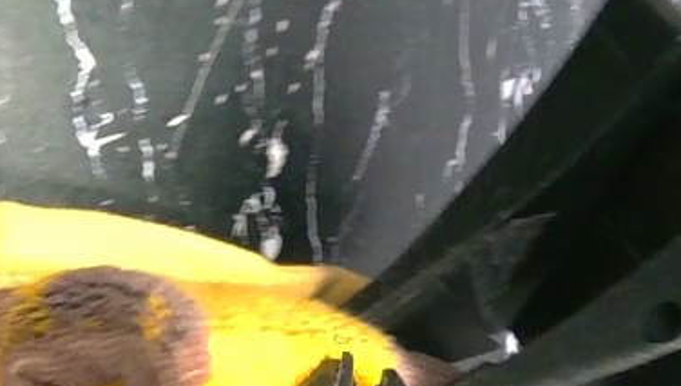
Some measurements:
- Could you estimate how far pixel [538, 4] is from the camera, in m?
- Its depth is about 0.301 m.
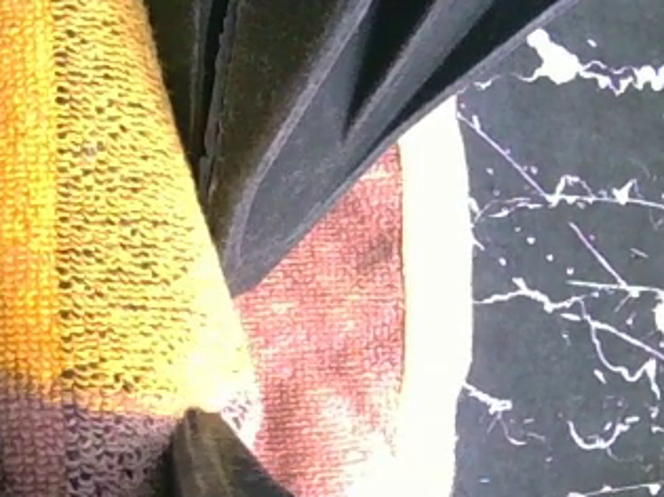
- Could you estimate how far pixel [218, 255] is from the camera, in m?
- Its depth is about 0.144 m.
